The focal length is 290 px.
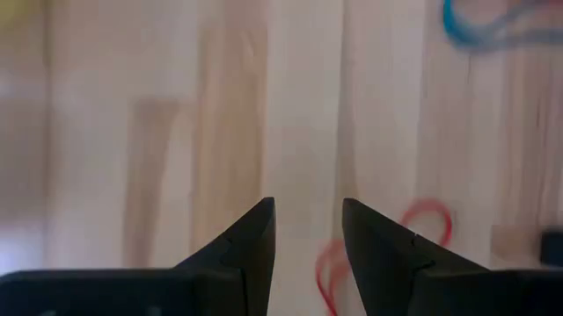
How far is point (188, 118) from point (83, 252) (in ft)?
0.37

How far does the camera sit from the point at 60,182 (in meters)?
0.18

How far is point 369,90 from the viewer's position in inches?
6.46

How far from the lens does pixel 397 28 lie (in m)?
0.16

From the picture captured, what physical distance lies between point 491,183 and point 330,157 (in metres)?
0.09

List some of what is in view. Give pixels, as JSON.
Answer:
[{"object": "red band", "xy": [420, 230]}]

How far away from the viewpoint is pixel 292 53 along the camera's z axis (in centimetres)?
16.8

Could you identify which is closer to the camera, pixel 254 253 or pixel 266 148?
pixel 254 253

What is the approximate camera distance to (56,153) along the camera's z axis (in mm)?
183

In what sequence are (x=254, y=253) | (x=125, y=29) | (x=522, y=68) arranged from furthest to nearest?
(x=125, y=29) > (x=522, y=68) > (x=254, y=253)

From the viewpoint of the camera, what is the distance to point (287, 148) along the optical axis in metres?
0.17

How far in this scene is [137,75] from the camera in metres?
0.18

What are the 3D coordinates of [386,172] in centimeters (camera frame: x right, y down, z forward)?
(5.9, 0.7, 16.4)

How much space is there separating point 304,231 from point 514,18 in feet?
0.55

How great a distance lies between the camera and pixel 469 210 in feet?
0.53

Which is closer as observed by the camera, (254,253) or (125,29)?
(254,253)

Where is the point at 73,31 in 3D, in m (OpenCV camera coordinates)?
(-0.134, -0.083, 0.180)

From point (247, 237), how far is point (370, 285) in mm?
38
